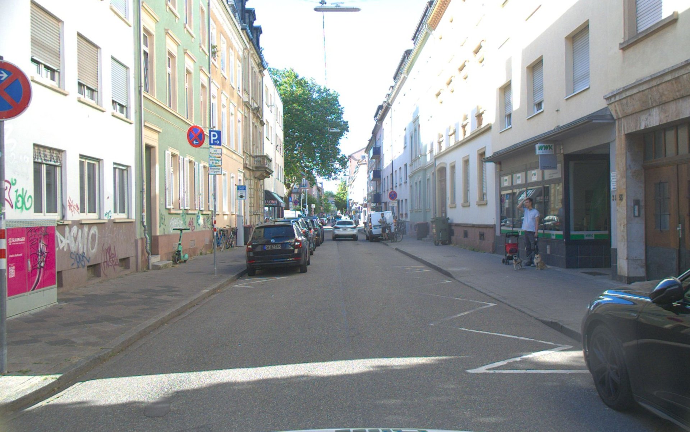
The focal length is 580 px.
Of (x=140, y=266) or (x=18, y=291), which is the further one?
(x=140, y=266)

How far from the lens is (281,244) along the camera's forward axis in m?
16.1

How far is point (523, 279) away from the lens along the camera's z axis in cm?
1375

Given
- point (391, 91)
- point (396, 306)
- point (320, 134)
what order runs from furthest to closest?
point (320, 134), point (391, 91), point (396, 306)

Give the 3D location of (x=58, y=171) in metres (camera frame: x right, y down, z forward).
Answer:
(-6.21, -0.83, 12.31)

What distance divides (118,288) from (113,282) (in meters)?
1.28

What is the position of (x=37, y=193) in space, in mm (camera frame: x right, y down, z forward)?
(-6165, -346, 11413)

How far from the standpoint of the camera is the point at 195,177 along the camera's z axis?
2368 centimetres

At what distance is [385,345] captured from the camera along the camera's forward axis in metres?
7.17

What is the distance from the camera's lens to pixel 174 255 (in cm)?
2025

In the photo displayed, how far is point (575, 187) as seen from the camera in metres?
17.2

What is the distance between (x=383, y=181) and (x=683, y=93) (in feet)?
192

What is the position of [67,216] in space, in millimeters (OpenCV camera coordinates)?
(-6074, 84, 12448)

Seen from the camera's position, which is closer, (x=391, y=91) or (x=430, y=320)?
(x=430, y=320)

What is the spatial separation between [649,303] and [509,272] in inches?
443

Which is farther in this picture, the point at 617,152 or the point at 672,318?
the point at 617,152

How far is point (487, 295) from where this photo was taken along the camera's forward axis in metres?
12.0

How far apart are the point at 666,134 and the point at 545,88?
471 centimetres

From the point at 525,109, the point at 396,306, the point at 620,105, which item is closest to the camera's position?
the point at 396,306

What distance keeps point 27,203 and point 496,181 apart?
51.3ft

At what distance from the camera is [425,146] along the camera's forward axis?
37.3 meters

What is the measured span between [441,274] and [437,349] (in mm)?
9517

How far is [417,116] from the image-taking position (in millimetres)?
39478
